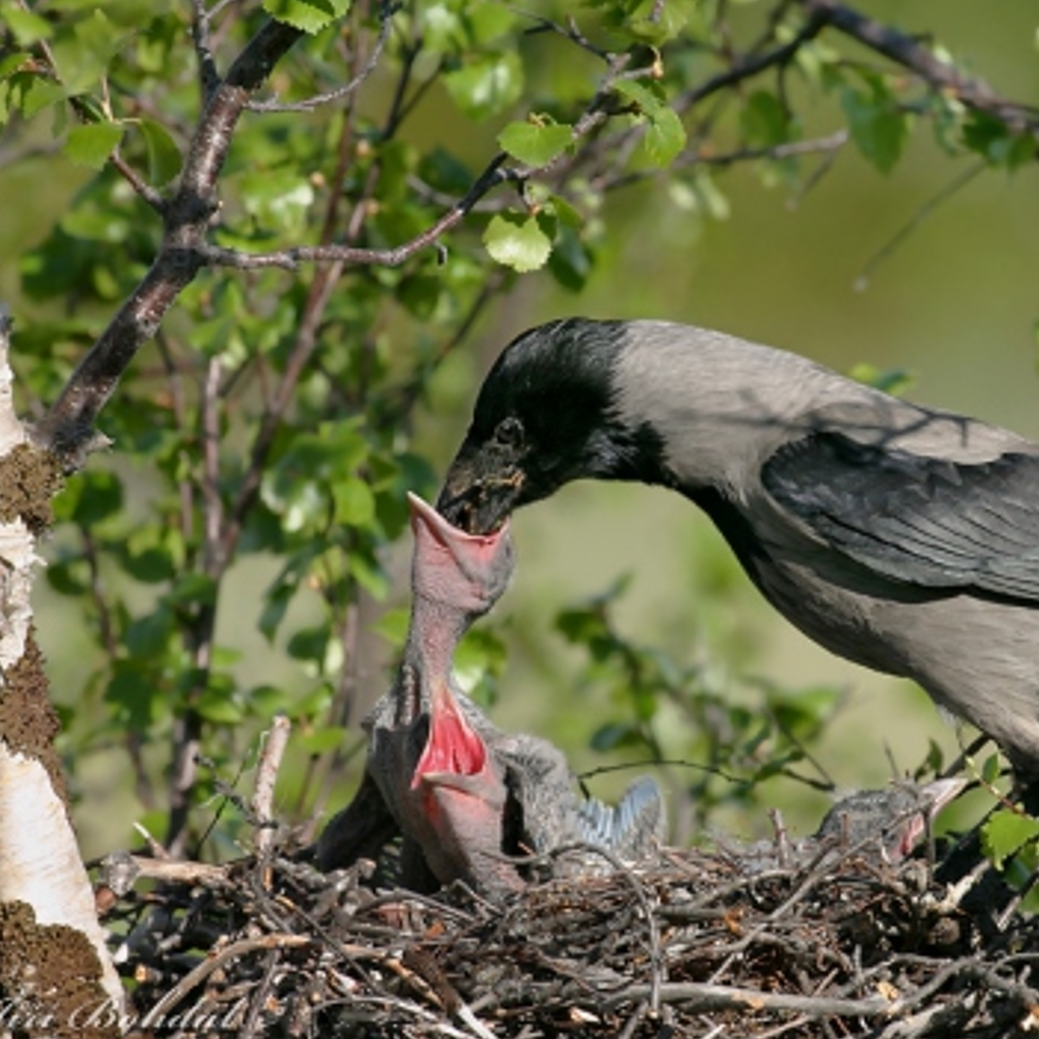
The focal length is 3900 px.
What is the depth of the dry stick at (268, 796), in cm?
791.8
